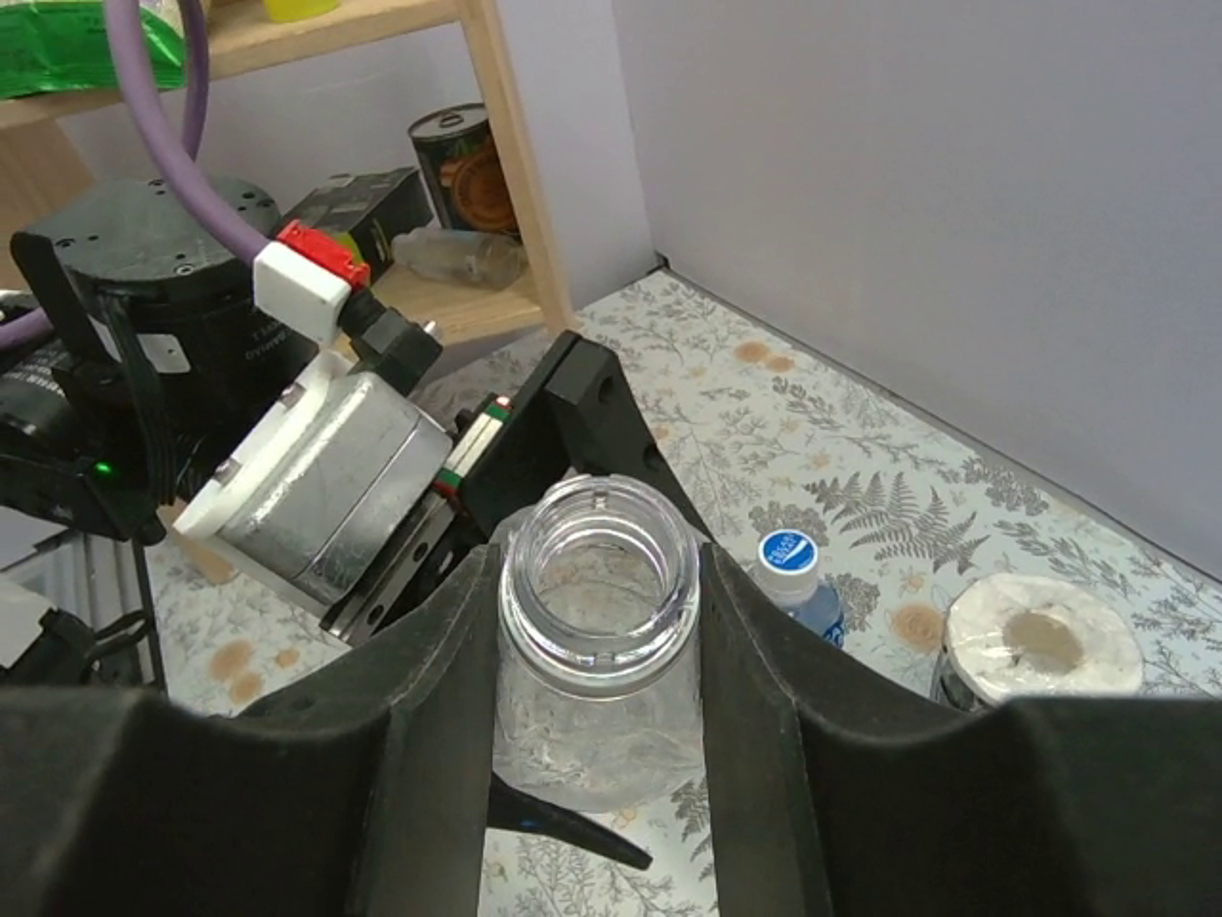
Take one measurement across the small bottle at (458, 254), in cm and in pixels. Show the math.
Physical size ≈ 3.9 cm
Opposite edges: (455, 281), (462, 232)
Size in the image = √((462 - 455)² + (281 - 232)²) = 49 px
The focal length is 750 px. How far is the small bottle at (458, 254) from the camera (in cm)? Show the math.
Depth = focal length · physical size / size in the image = 750 · 3.9 / 49 = 59.7 cm
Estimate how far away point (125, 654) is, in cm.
67.4
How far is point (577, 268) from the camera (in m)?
1.027
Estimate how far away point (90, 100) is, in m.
0.438
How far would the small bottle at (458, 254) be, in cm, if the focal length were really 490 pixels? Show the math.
Depth = focal length · physical size / size in the image = 490 · 3.9 / 49 = 39.0 cm
